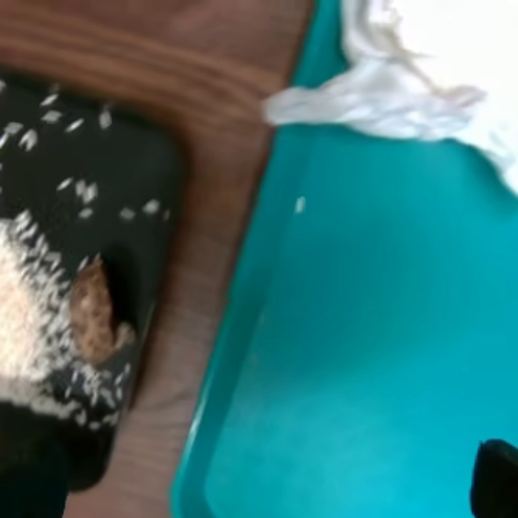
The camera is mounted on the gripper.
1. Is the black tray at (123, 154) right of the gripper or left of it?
left
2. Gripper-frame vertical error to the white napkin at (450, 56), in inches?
up by 2.6 inches
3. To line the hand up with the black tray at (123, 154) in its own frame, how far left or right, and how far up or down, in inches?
left by 2.7 inches, then up by 0.9 inches
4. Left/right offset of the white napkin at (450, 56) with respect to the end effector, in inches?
right by 2.5 inches
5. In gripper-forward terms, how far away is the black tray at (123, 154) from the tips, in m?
0.163 metres
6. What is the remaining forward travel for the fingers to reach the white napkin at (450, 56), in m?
0.121 metres
